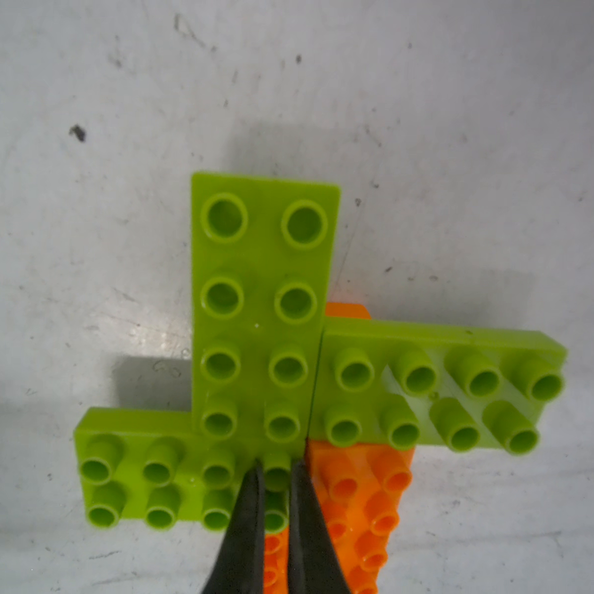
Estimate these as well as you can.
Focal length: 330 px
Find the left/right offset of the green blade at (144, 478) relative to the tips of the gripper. Around 37 mm to the left.
